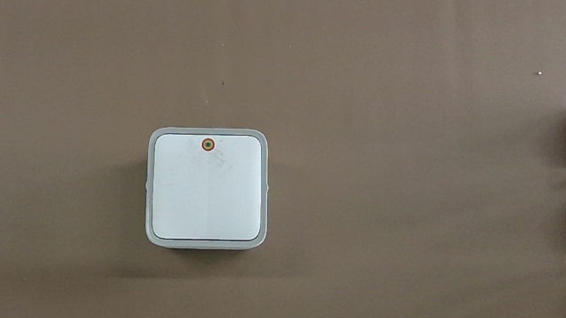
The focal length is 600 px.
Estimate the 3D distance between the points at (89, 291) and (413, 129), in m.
0.530
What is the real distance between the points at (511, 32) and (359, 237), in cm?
39.7
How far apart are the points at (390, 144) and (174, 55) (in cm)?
35.0
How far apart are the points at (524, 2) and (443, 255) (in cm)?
41.3
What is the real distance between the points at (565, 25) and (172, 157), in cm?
64.8
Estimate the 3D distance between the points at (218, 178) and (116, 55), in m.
0.287
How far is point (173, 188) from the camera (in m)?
0.756
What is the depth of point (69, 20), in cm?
91.8
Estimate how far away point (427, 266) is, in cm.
86.7
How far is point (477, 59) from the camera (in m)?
0.913
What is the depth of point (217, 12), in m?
0.926
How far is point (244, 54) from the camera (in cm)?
91.6
